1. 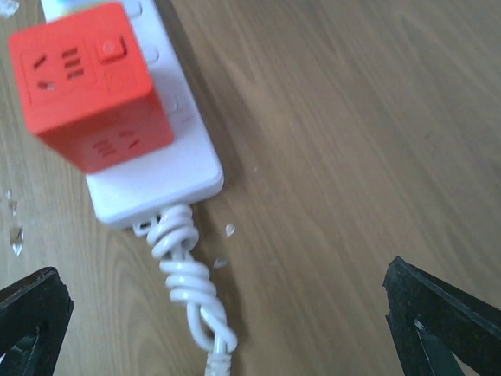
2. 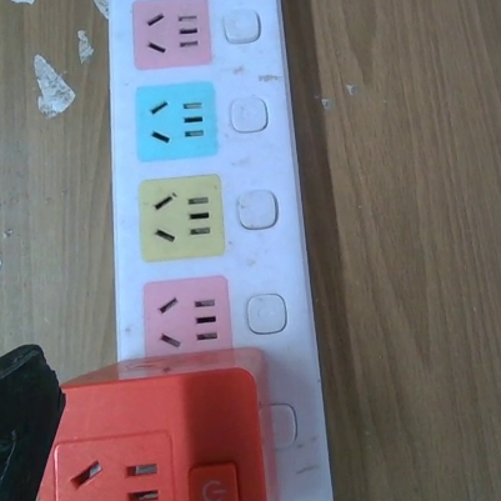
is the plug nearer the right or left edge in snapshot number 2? left
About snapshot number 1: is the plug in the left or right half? left
